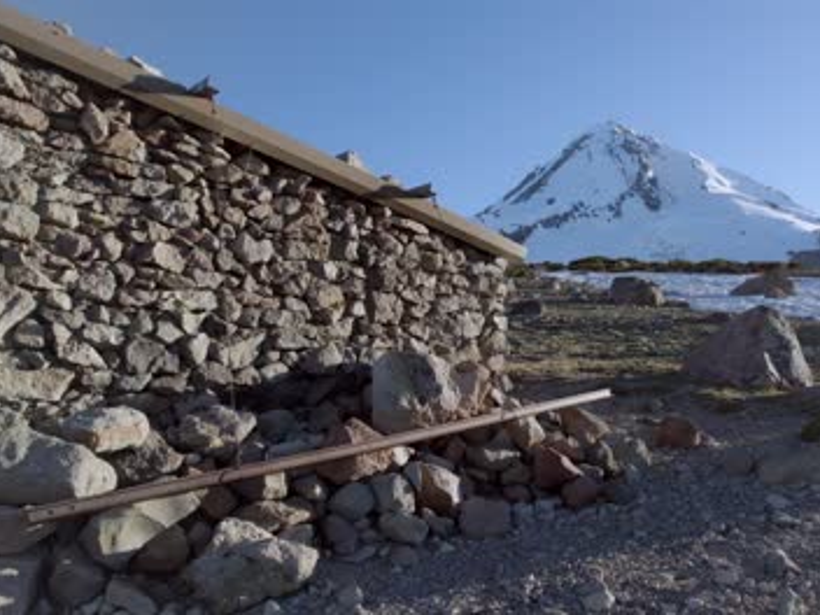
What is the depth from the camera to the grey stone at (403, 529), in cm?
548.0
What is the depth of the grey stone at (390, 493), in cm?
564.5
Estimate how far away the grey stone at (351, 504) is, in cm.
557.0
